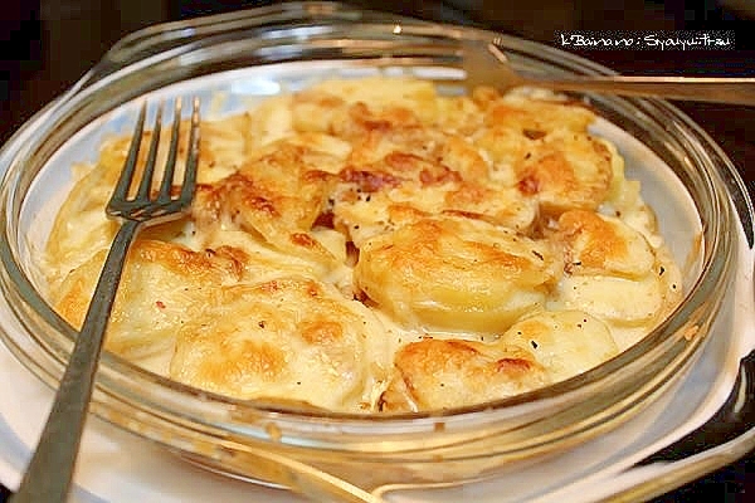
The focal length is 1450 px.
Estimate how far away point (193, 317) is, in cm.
38.6
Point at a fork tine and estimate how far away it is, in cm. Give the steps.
Pixel: (191, 157)
Opposite edges: (185, 205), (198, 98)
Span in pixels = √((198 − 185)² + (205 − 98)²) = 108 px
Physical span ≈ 3.2 cm
Depth = focal length × physical span ÷ span in pixels = 1450 × 3.2 ÷ 108 = 43.0 cm
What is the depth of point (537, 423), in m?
0.345
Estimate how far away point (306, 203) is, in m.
0.424
